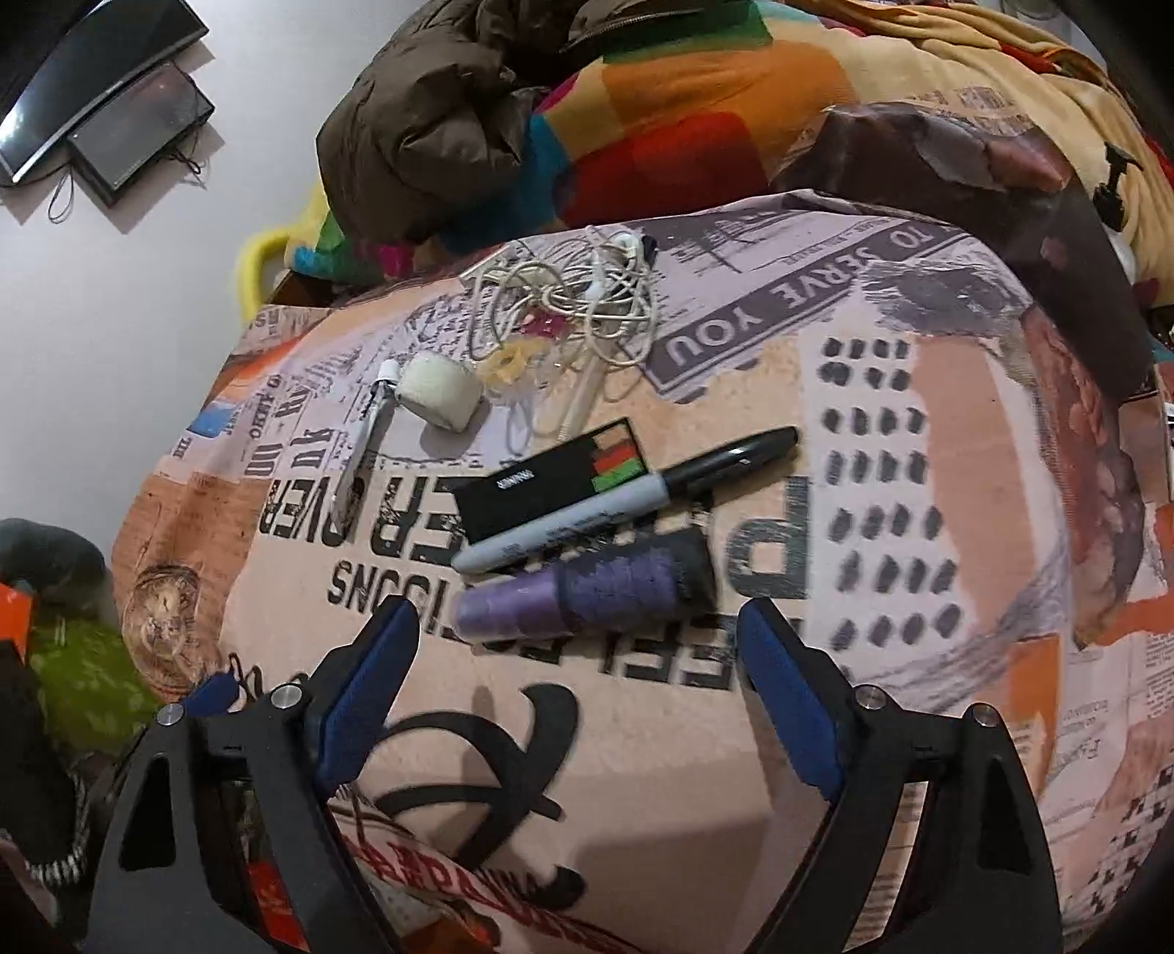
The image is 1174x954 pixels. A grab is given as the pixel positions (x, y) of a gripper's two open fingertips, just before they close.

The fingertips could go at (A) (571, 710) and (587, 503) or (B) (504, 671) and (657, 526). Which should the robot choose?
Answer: A

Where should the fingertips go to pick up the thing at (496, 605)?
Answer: [[577, 538], [583, 672]]

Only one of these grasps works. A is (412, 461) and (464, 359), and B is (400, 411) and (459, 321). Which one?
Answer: A

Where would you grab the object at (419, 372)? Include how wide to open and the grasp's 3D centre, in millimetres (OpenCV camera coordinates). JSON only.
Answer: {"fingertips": [[424, 461], [483, 359]], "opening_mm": 59, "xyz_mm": [-57, -37, 207]}

